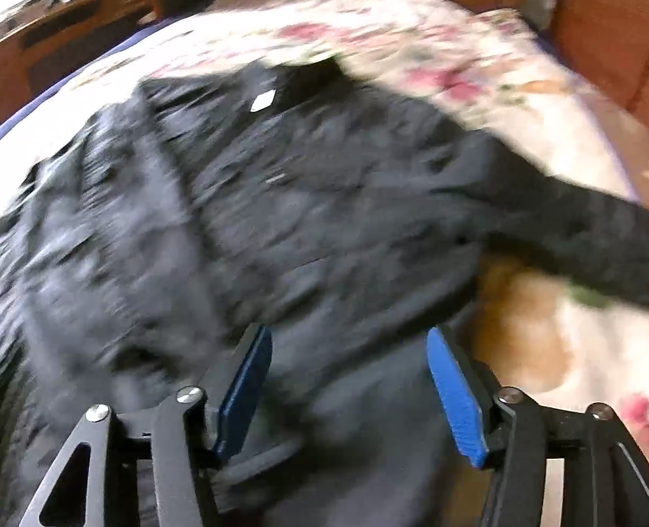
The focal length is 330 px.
Pixel 287,285 — depth?
1. 0.819 m
2. 0.120 m
3. 0.228 m
4. 0.432 m
Answer: 3
Order pixel 120,360 and pixel 124,4 by distance to the camera: which is closest?
1. pixel 120,360
2. pixel 124,4
Answer: 1
Is pixel 225,185 more in the foreground than pixel 128,272?
1. Yes
2. No
Answer: 2
